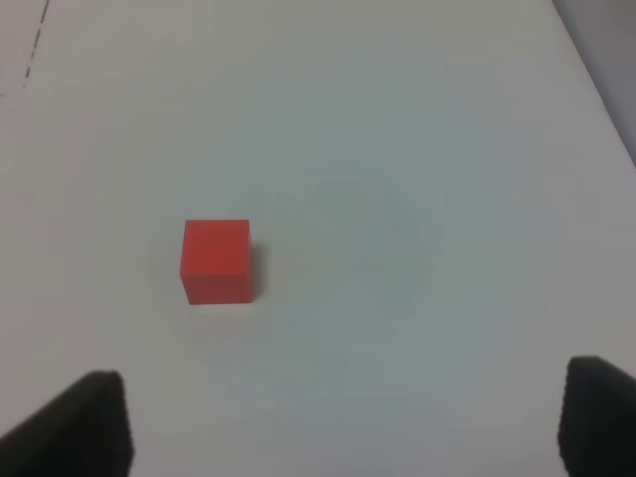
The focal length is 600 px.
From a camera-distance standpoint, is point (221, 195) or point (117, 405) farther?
point (221, 195)

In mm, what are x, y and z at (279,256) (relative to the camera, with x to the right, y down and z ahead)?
(-28, 12, 421)

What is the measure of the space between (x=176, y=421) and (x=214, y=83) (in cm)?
29.4

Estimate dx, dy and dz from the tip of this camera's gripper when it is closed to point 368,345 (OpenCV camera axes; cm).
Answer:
(2.8, 3.8, 26.6)

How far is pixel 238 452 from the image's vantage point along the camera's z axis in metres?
0.342

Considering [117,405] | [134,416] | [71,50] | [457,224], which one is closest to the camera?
[117,405]

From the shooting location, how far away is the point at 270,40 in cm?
56.1

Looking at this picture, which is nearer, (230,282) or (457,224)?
(230,282)

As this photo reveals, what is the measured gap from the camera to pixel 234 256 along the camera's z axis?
0.374 m

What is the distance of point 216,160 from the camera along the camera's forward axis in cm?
47.0

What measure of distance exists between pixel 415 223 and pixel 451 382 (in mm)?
123

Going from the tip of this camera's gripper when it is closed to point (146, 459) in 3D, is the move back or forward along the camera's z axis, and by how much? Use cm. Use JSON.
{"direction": "forward", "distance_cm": 21.7}

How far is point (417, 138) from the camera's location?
19.58 inches

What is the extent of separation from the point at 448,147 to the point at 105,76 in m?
0.295

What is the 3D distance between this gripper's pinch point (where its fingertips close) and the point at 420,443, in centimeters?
25.4

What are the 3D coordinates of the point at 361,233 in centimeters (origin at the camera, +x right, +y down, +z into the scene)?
(3.0, -0.5, 43.7)

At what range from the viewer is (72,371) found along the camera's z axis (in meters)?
0.364

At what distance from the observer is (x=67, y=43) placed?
541mm

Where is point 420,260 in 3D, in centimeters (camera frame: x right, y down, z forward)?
(7.1, 1.5, 42.6)

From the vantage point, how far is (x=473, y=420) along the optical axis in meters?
0.361

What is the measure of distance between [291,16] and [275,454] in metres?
0.414

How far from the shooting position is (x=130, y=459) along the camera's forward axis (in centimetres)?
12.1

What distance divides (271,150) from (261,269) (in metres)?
0.112

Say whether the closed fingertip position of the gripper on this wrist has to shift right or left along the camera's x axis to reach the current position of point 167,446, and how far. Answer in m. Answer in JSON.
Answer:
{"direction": "left", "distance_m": 0.088}

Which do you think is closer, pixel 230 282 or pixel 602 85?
pixel 230 282

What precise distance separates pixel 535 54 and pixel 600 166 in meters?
0.141

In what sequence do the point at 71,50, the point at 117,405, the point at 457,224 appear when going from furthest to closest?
the point at 71,50, the point at 457,224, the point at 117,405
